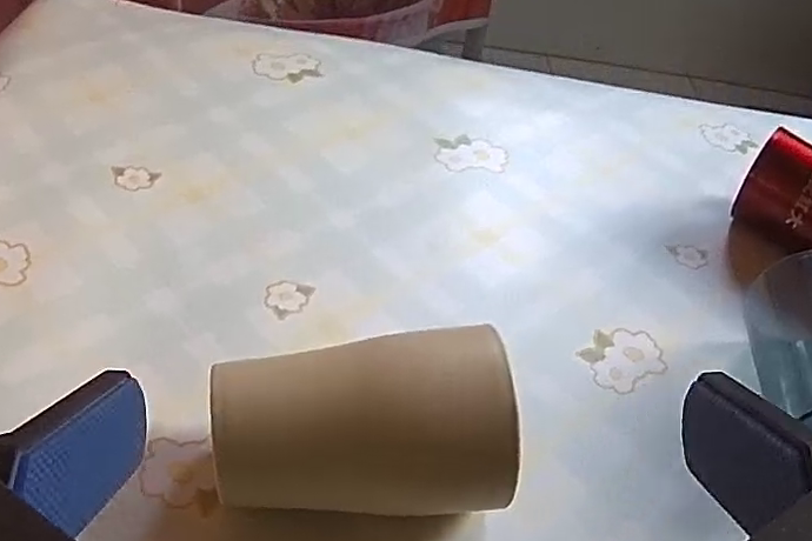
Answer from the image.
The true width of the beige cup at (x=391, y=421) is 6.1 cm.
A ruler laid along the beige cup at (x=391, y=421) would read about 10.3 cm.
